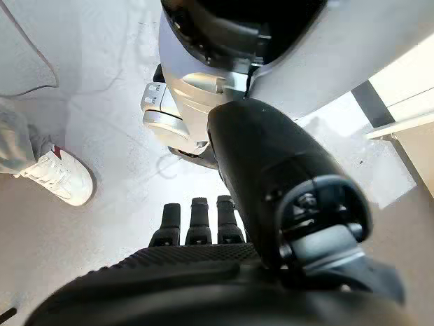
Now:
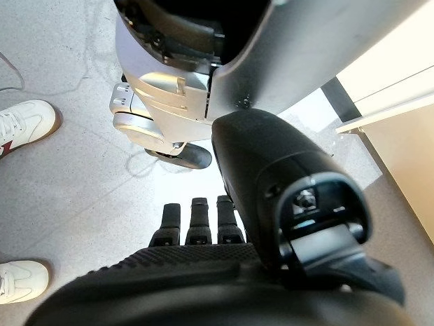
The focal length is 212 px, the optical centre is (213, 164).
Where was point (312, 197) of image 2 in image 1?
on the gripper
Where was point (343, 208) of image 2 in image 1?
on the gripper
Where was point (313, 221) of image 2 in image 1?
on the gripper
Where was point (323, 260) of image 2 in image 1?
on the gripper
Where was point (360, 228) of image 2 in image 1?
on the gripper
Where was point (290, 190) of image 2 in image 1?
on the gripper
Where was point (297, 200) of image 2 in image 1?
on the gripper
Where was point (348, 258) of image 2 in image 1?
on the gripper
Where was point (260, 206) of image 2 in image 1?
on the gripper
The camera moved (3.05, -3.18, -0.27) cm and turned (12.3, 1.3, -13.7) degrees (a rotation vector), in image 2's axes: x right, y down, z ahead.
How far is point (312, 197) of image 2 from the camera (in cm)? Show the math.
Same point in image 1: it moves with the camera, so can't triangulate
Estimated depth ≈ 5.0 cm
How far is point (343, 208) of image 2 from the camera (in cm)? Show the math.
Same point in image 1: it moves with the camera, so can't triangulate
Estimated depth ≈ 5.3 cm
